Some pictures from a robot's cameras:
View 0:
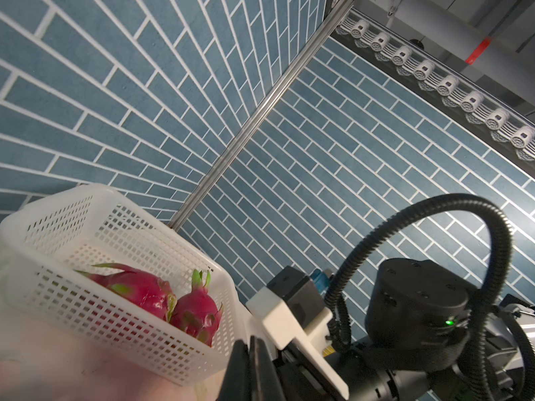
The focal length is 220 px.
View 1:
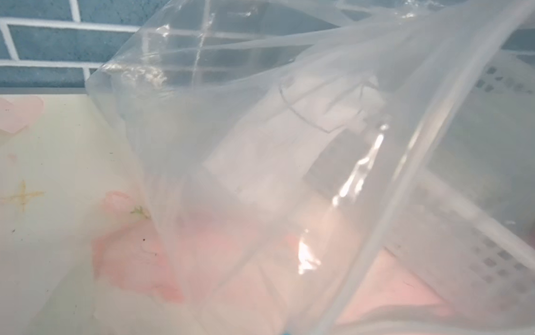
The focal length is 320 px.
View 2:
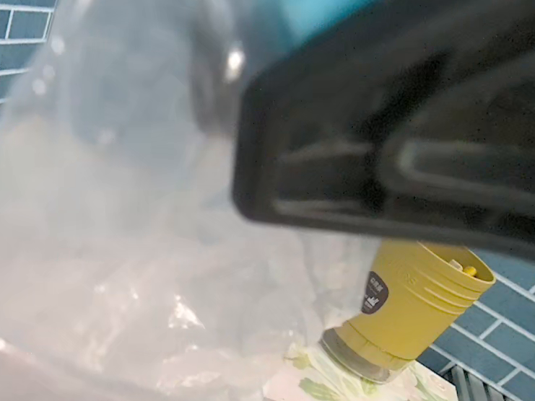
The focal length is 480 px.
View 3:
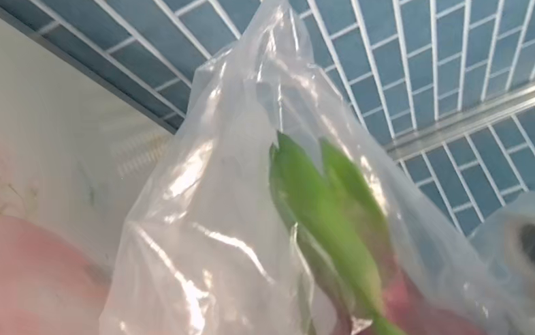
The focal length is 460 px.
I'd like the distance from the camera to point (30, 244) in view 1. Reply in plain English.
Looking through the camera, point (30, 244) in view 1 is about 21.4 centimeters away.
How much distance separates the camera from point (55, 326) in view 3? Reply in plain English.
The estimated depth of point (55, 326) in view 3 from the camera is 28.1 centimeters.
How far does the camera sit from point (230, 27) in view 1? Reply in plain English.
Measured from the camera, point (230, 27) in view 1 is 33.7 centimeters away.
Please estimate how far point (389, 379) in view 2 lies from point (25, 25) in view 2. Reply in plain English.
Point (389, 379) in view 2 and point (25, 25) in view 2 are 62.7 centimeters apart.
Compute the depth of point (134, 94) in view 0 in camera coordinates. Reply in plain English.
Point (134, 94) in view 0 has a depth from the camera of 38.2 centimeters.
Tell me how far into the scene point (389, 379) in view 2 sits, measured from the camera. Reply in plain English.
The camera depth at point (389, 379) in view 2 is 60.6 centimeters.
